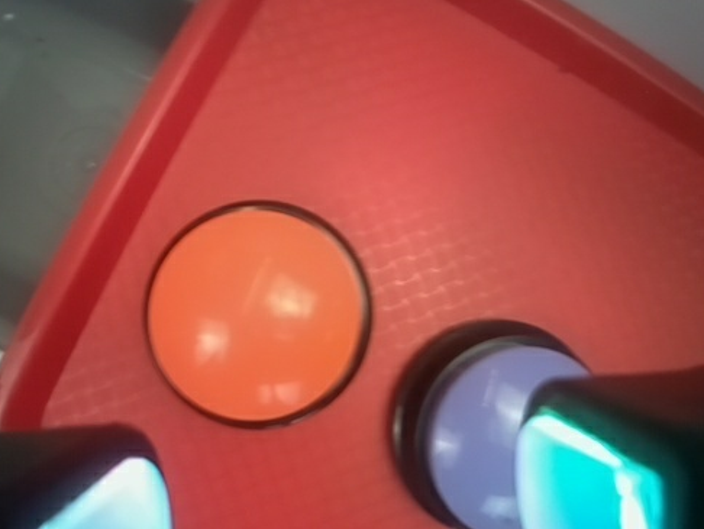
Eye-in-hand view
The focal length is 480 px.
**Tell me the distance between the orange button near (258, 313) and the spot at (370, 312).
A: 2.5 centimeters
B: 4.2 centimeters**
B

**Let me know whether the orange button near (258, 313) is farther from the camera than 9 centimeters.
A: No
B: Yes**
B

**Is the spot at (176, 65) less than 7.4 centimeters away from where the picture was taken?
A: Yes
B: No**
B

